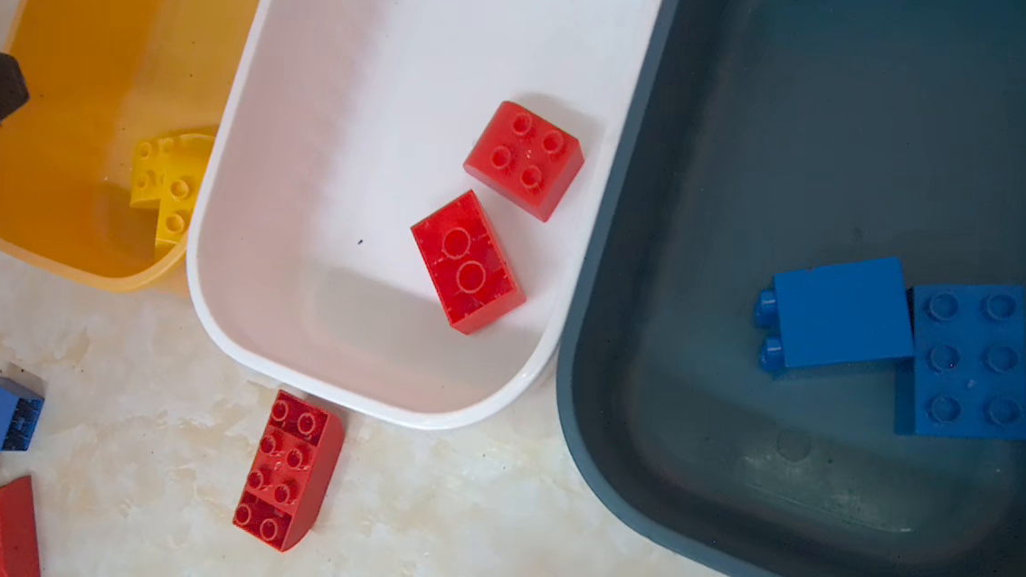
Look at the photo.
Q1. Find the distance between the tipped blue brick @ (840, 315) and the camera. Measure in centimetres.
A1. 20.2

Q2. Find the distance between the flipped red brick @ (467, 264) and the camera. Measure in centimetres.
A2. 25.9

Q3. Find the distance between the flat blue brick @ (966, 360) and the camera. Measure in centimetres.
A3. 20.0

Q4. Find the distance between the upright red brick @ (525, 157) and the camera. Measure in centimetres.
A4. 26.2

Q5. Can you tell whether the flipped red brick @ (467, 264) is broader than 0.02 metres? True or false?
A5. True.

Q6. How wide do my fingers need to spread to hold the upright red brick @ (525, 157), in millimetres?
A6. 46

